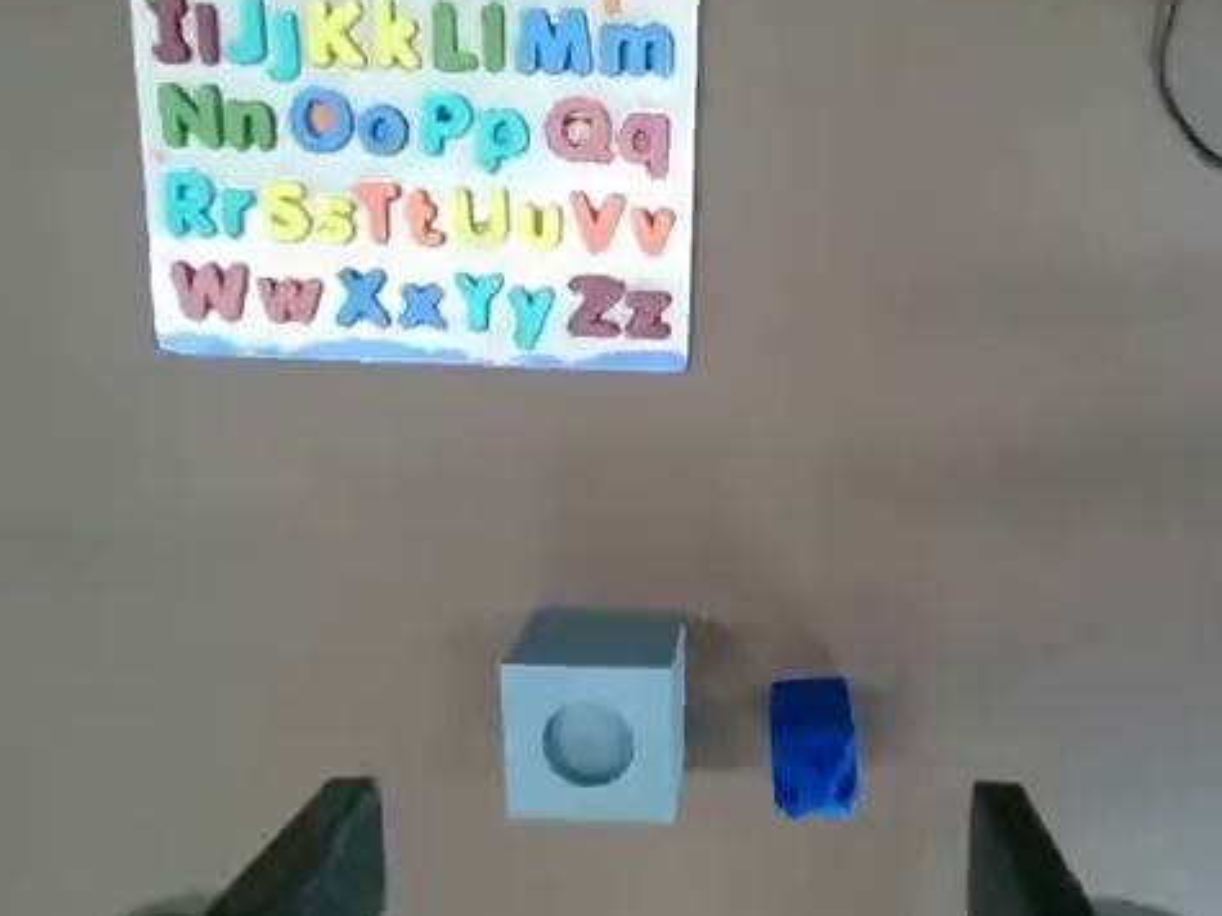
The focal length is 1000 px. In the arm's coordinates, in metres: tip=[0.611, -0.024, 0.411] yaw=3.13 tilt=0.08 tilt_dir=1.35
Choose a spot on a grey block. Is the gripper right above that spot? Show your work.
Grey block: pixel (590, 719)
Where the gripper would land: (744, 415)
Error right in the image ≈ -0.081 m
Error up in the image ≈ -0.156 m
Image right, in the arm's axes = (cos(yaw), sin(yaw)) = (cos(3.13), sin(3.13)) = (-1.000, 0.012)
Image up, in the arm's axes = (-sin(yaw), cos(yaw)) = (-0.012, -1.000)
Move = error right × image right + error up × image up = -0.081 × (-1.000, 0.012) + (-0.156) × (-0.012, -1.000) = (0.083, 0.155) m
Target = tip + move = (0.611, -0.024) + (0.083, 0.155) = (0.694, 0.131) m
Length of the move = √(0.083² + 0.155²) = 0.176 m
Lined up (within 0.02 m)? 0.176 ≥ 0.02, so no
